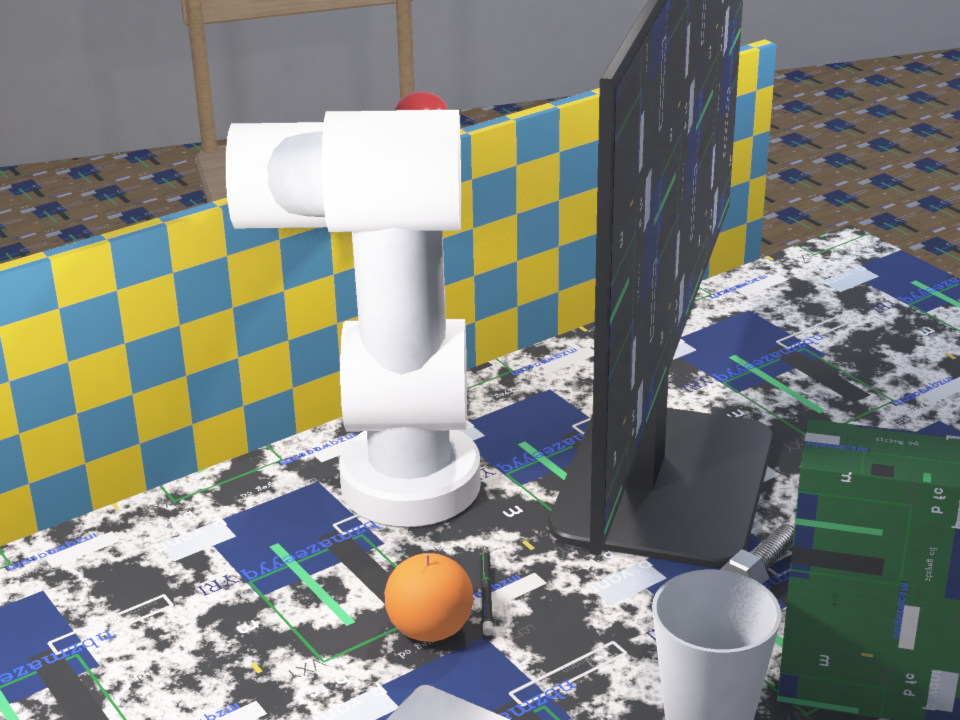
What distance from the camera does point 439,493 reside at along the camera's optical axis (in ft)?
4.689

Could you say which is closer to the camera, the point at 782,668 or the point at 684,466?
the point at 782,668

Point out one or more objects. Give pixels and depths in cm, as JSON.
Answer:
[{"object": "cup", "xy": [718, 625], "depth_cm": 123.3}, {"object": "monitor", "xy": [653, 297], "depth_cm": 125.7}]

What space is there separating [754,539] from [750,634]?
0.209m

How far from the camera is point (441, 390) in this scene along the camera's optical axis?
1386 millimetres

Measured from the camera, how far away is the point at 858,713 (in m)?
1.235

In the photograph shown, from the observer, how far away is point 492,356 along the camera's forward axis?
6.209 feet

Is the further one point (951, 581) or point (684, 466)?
point (684, 466)

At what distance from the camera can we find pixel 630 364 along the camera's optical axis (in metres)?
1.195

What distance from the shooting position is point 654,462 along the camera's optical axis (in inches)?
57.14

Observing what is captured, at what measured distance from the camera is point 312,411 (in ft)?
5.813

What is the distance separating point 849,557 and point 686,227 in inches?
13.30

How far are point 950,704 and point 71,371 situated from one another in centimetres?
84.8

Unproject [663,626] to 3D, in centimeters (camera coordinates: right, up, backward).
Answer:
(12.8, -18.6, -116.6)

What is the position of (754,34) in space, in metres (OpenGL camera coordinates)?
(0.747, 0.885, -4.547)

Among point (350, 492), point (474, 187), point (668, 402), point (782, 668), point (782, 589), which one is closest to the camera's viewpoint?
point (782, 668)

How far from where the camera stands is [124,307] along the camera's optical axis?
158.2 cm

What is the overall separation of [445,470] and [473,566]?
0.099m
